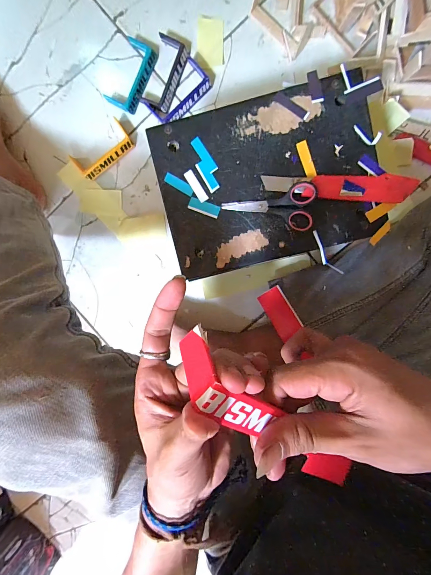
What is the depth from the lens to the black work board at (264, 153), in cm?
35.0
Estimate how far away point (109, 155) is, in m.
0.486
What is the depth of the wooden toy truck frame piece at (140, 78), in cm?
47.1
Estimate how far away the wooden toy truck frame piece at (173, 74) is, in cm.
46.6
